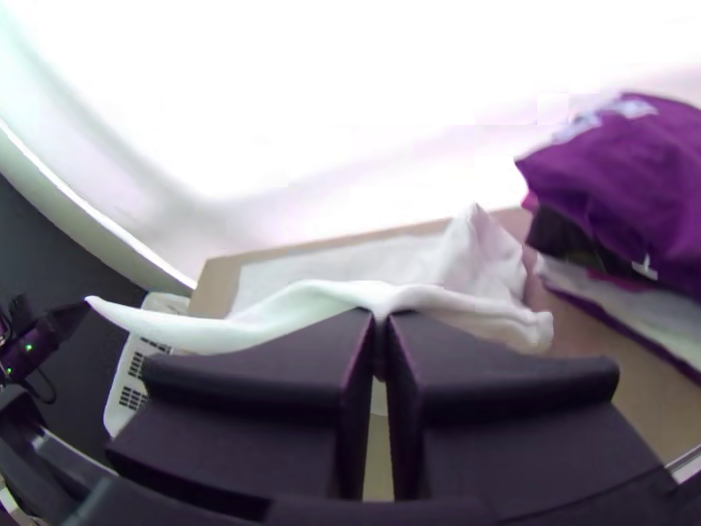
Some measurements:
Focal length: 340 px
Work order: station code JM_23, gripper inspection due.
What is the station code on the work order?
The station code is JM_23.
Quick one: depth of the surface at (655,204)?
157 mm
Please tell me the depth of the surface at (663,184) as seen from the camera.
153 mm
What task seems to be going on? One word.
Folding
Which is the more faraway one, the surface at (548,103) or the cloth at (304,305)?
the surface at (548,103)
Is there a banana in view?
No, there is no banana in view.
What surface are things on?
A tan tabletop
